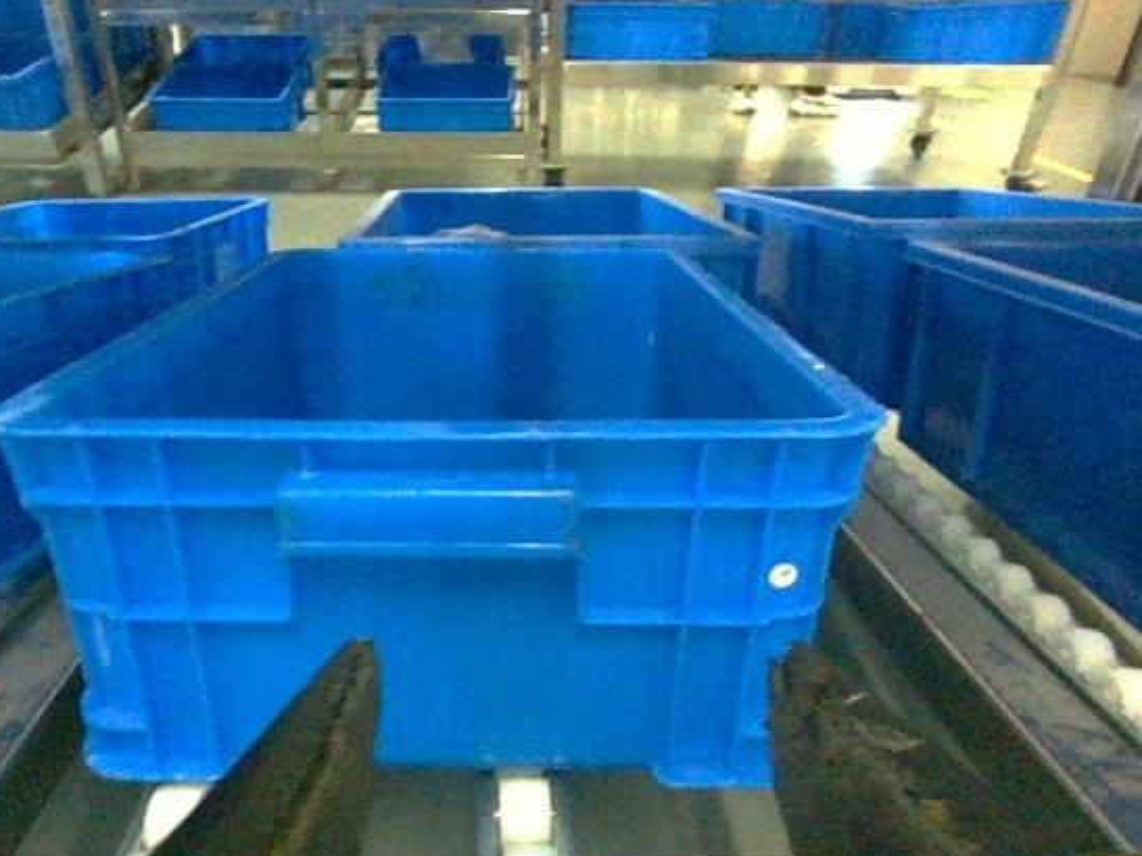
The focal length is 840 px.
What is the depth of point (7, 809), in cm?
33.1
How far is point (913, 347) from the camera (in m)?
0.691
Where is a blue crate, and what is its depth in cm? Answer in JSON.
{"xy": [433, 531], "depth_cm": 28.1}
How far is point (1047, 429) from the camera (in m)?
0.541
